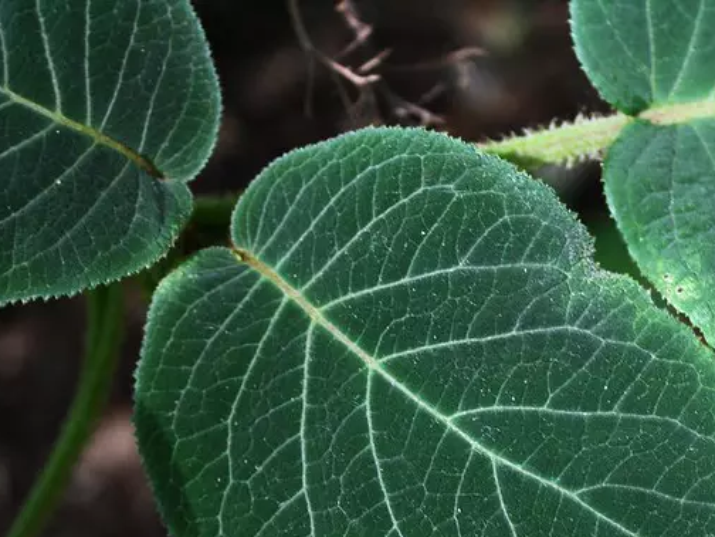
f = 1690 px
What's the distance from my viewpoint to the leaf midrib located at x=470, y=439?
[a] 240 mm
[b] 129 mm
a

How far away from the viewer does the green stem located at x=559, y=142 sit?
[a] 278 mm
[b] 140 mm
a

